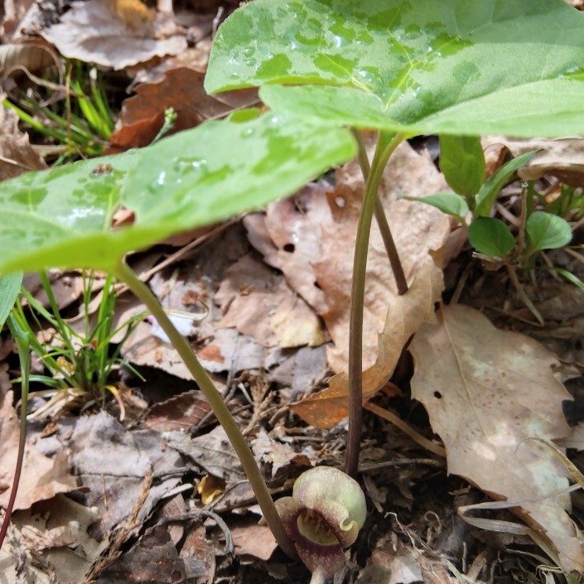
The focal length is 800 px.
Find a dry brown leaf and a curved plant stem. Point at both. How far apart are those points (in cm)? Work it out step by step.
Dry brown leaf: pixel (330, 244), depth: about 27.7 cm
Curved plant stem: pixel (359, 297), depth: about 20.3 cm
Gap across the image: about 1.4 cm
Depth gap = 27.7 - 20.3 = 7.4 cm
Straight-line distance = sqrt(gap across the image^2 + depth gap^2) = sqrt(1.4^2 + 7.4^2) = 7.5 cm
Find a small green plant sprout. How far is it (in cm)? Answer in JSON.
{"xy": [484, 199], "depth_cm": 23.8}
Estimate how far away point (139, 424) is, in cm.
26.0
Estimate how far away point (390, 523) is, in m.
0.22
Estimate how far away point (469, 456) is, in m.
0.22
